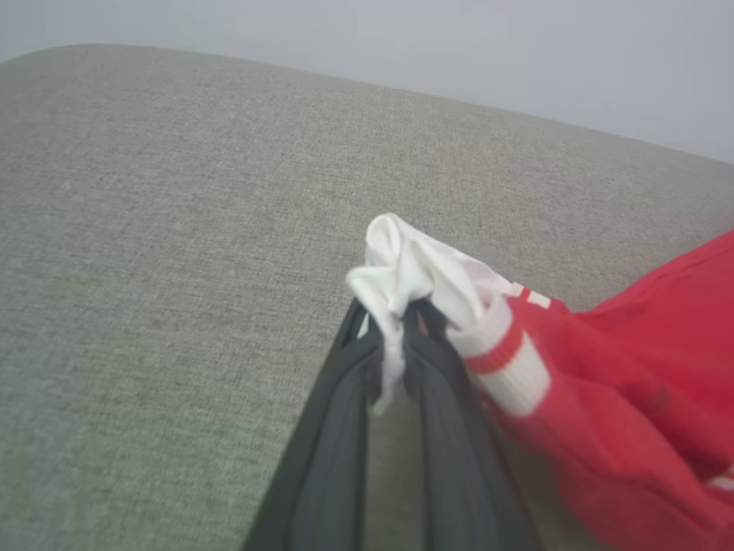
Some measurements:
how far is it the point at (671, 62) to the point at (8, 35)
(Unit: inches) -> 37.4 inches
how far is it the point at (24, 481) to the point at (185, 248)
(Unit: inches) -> 4.0 inches
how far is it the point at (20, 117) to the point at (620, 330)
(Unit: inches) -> 14.9 inches
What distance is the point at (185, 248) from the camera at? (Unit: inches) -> 7.3 inches
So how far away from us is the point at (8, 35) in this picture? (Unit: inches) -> 22.3 inches
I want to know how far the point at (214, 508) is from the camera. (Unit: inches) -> 4.9 inches
